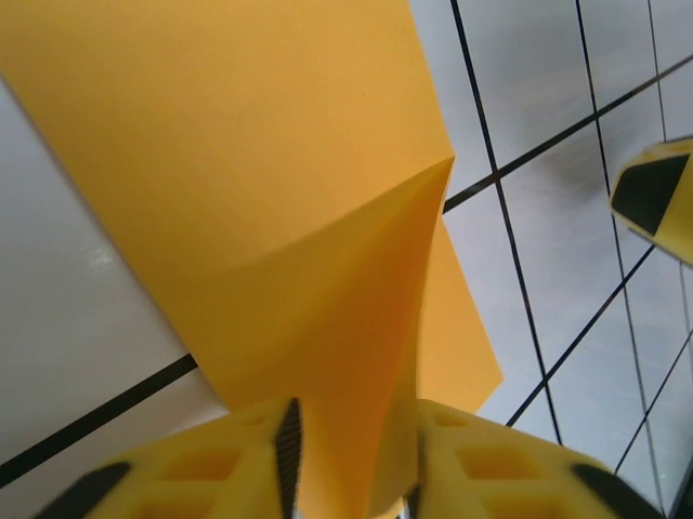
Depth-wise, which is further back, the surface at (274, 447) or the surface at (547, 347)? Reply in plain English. The surface at (547, 347), it's more distant.
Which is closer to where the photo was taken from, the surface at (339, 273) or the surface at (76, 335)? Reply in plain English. The surface at (76, 335), it seems.
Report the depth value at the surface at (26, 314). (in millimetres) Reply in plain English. Approximately 81 mm.
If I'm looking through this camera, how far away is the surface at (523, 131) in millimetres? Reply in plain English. That's 183 mm.
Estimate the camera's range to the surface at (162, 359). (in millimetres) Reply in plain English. Depth: 96 mm.
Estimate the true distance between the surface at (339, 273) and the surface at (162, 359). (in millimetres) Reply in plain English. Somewhere around 51 mm.
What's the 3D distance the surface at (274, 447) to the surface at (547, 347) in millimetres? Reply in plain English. Around 169 mm, point to point.
